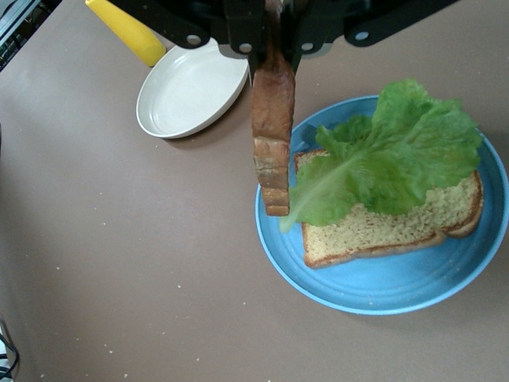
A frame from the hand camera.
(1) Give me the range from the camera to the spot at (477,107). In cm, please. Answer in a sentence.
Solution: The distance from the camera to the spot at (477,107) is 27 cm.
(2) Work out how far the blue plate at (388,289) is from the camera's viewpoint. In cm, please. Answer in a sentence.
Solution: The picture puts the blue plate at (388,289) at a depth of 24 cm.
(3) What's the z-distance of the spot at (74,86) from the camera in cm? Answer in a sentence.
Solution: From the lens, the spot at (74,86) is about 69 cm away.
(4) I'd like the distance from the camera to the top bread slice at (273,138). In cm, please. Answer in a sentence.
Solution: The depth at the top bread slice at (273,138) is 13 cm.
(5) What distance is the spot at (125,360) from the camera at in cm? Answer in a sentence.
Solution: The distance between the lens and the spot at (125,360) is 32 cm.
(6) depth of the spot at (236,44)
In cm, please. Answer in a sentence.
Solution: The z-distance from the camera to the spot at (236,44) is 12 cm.
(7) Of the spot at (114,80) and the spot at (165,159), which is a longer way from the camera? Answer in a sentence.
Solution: Between the spot at (114,80) and the spot at (165,159), the object deeper in the scene is the spot at (114,80).
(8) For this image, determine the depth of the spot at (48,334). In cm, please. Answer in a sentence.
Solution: The spot at (48,334) has a depth from the camera of 39 cm.
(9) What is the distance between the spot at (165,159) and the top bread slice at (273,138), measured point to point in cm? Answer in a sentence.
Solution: A string stretched from the spot at (165,159) to the top bread slice at (273,138) would measure 33 cm.
